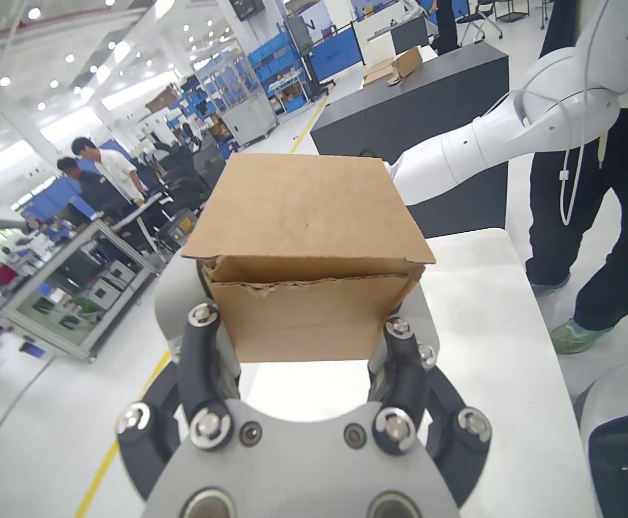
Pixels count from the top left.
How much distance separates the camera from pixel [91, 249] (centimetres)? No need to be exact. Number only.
317

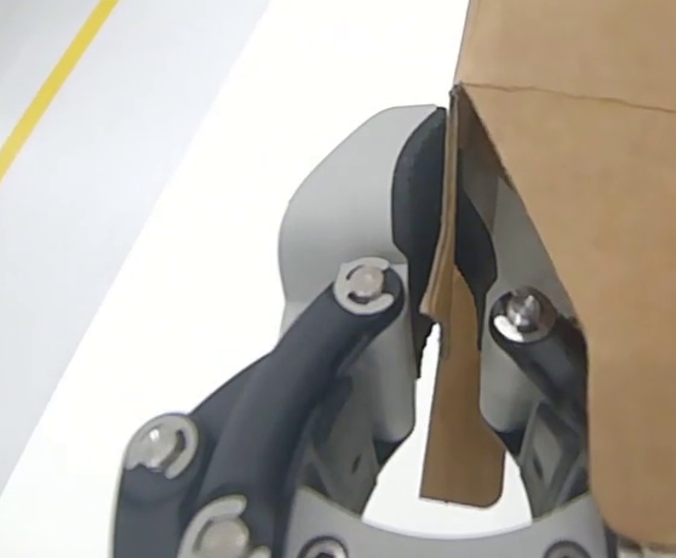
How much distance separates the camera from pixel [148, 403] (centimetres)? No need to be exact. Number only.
48

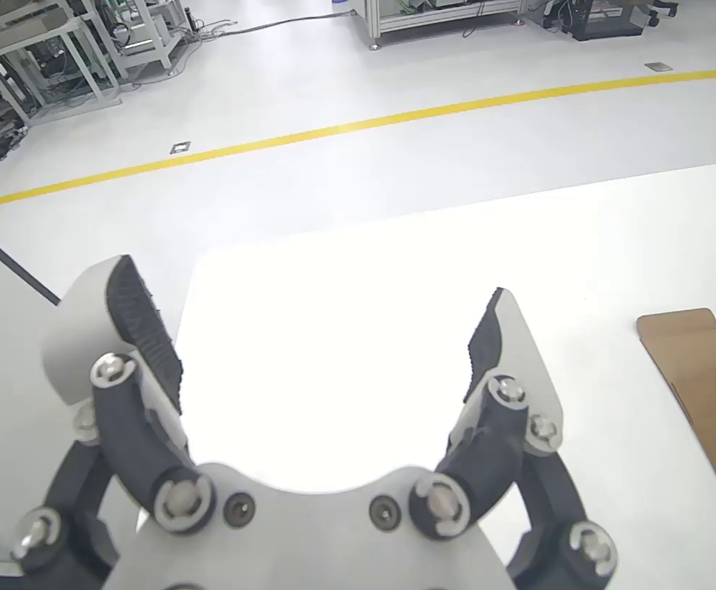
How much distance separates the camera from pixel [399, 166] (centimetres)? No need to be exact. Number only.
162

